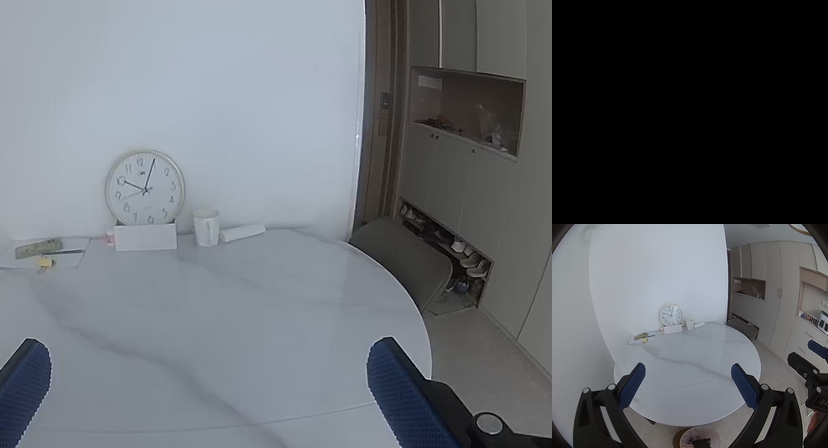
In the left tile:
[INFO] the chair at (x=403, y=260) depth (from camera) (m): 1.084
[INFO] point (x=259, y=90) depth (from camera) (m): 1.162
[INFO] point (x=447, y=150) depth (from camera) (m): 2.459
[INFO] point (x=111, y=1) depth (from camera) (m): 0.938
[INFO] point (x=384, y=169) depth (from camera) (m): 3.224
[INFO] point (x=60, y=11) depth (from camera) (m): 0.902
